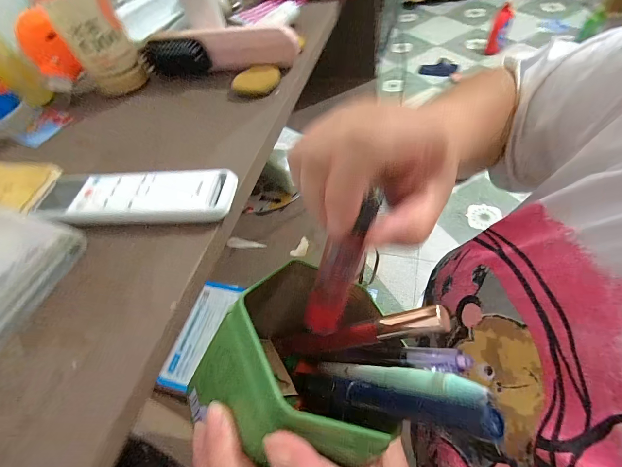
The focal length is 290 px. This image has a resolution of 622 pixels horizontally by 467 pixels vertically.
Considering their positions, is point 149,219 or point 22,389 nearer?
point 22,389

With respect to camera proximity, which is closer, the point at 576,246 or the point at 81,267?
the point at 576,246

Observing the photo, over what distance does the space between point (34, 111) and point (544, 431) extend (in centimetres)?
56.6

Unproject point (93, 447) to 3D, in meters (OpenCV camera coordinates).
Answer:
(-0.112, 0.111, 0.150)

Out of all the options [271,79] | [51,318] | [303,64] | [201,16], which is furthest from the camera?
[303,64]

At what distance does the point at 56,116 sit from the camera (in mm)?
353

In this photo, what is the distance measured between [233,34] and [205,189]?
0.685ft

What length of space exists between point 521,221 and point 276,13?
0.375m

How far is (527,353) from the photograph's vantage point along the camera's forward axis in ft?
0.601

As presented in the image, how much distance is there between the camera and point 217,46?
333 mm

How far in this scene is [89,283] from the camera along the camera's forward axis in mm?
202

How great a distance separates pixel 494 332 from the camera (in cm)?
19.8

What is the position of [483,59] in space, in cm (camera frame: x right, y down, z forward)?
(133.6, -134.7, 224.9)

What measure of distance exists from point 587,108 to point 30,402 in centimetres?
40.8

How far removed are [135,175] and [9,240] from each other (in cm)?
9.5

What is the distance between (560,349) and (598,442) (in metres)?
0.044

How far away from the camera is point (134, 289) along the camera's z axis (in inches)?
7.81

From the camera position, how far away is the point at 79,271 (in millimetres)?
206

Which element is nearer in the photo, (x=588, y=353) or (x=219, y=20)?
(x=588, y=353)

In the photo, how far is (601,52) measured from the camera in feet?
0.698

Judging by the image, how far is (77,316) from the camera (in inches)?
7.47

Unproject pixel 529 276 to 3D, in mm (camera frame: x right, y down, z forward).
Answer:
(143, 28, 190)

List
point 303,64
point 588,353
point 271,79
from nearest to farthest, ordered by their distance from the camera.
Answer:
point 588,353
point 271,79
point 303,64
